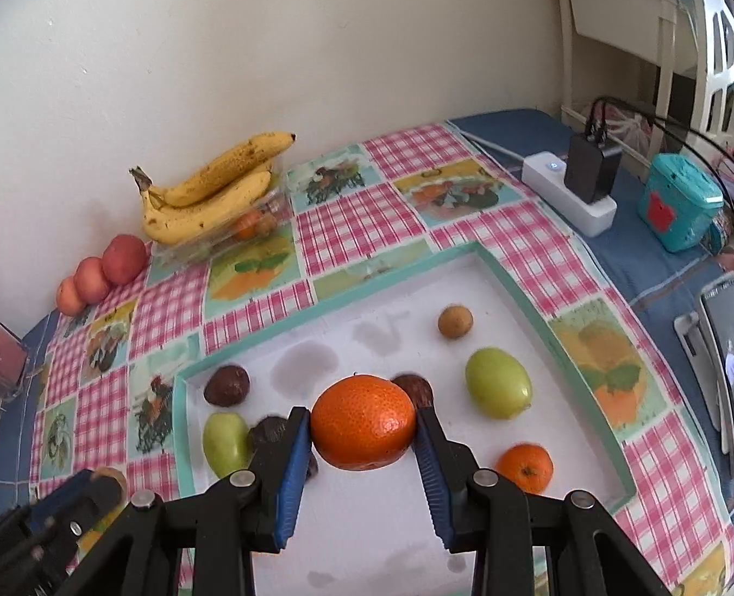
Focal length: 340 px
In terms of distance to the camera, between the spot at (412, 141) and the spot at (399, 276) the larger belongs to the spot at (412, 141).
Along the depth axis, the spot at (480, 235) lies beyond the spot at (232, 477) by 224 mm.
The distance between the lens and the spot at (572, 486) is 159 mm.
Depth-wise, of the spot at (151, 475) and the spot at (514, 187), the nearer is the spot at (151, 475).
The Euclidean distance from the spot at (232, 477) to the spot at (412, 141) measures 459 mm.
